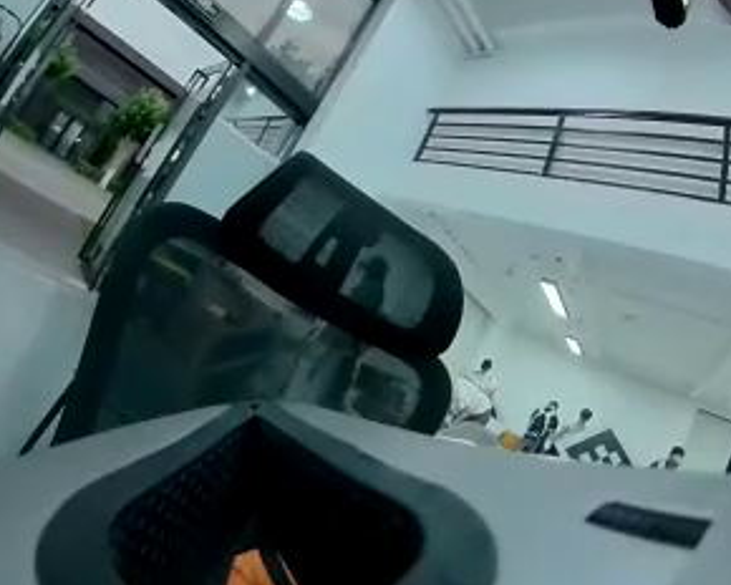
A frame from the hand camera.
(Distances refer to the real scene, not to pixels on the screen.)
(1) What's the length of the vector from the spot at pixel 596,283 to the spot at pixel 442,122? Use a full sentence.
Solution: Going straight from the spot at pixel 596,283 to the spot at pixel 442,122 covers 250 centimetres.
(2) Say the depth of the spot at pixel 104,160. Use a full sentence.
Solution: The camera's distance to the spot at pixel 104,160 comes out to 331 centimetres.
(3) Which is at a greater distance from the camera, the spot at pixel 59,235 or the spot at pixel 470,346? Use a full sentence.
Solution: Of the pair the spot at pixel 59,235 and the spot at pixel 470,346, the one farther out is the spot at pixel 470,346.
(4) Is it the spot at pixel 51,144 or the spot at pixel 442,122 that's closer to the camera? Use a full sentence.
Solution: Between the spot at pixel 51,144 and the spot at pixel 442,122, the one more in the foreground is the spot at pixel 51,144.
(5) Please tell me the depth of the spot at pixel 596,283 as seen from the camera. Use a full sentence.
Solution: Relative to the camera, the spot at pixel 596,283 sits at a depth of 417 centimetres.
